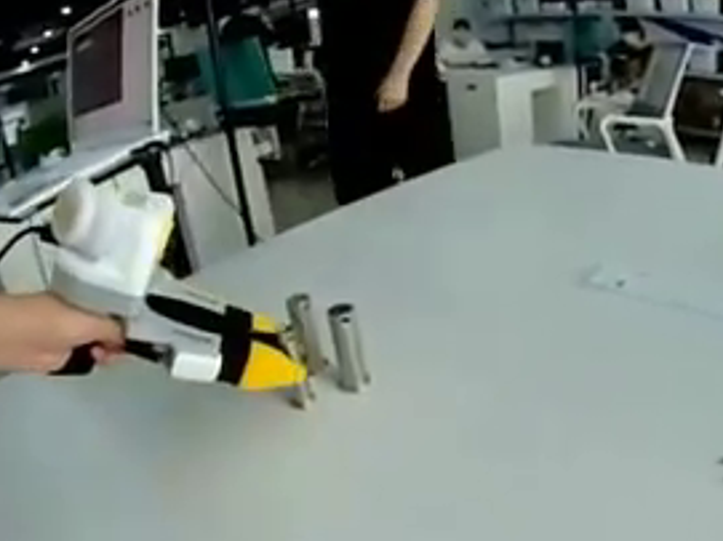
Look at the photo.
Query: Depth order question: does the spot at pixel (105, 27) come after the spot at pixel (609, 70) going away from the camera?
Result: No.
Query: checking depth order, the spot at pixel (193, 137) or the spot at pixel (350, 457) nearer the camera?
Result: I'd say the spot at pixel (350, 457).
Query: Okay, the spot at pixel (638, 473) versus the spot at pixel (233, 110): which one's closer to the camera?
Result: The spot at pixel (638, 473) is nearer the lens.
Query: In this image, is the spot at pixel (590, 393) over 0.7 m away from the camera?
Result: No.
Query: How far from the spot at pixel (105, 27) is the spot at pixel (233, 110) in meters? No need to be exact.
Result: Roughly 1.23 m in a straight line.
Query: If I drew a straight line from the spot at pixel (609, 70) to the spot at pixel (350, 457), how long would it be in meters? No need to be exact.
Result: Roughly 4.71 m.
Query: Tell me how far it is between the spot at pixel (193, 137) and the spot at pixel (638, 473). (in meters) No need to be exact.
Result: About 2.22 m.
